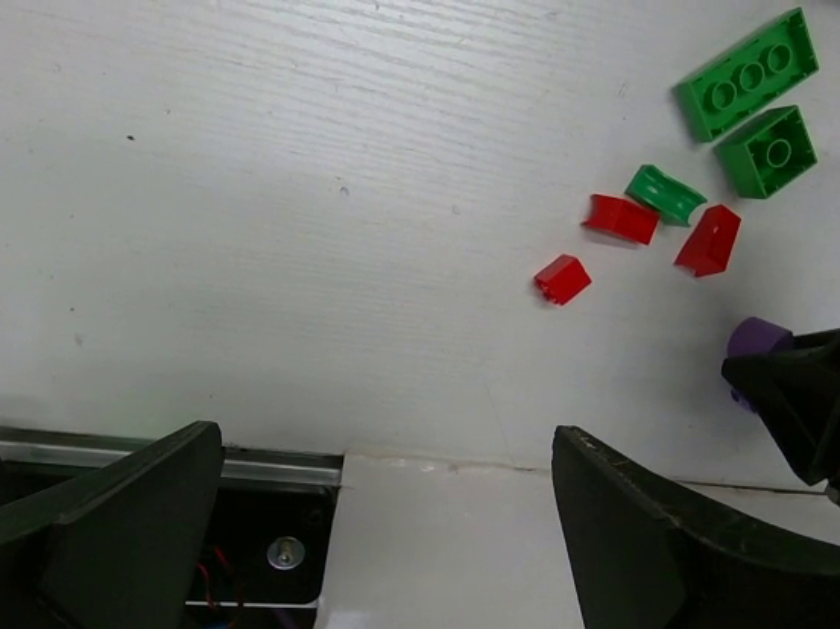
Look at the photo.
Question: Is the separation between the green curved lego at [650, 189] and the tool tip below 30 cm? True or false?
Answer: true

Question: Teleop check — nudging the hand 10 cm forward, would it still be short of the red sloped lego at [708, 249]? True or false?
Answer: true

Question: Which way is the red sloped lego at [708, 249], left or right of the gripper jaws?
Answer: right

